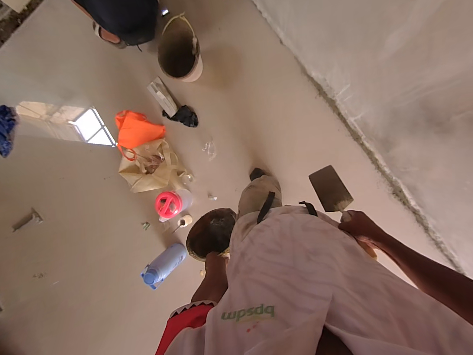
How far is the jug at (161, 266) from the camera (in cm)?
132.0
